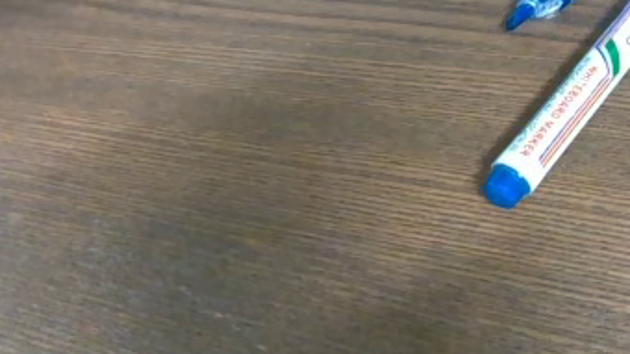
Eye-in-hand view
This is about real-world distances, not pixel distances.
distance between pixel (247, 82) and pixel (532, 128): 12.4 cm
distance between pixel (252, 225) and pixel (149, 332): 5.2 cm
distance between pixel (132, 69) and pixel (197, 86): 3.8 cm
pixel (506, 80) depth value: 22.9 cm
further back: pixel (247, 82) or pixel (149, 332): pixel (247, 82)
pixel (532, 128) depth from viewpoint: 19.8 cm
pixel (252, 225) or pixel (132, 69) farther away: pixel (132, 69)
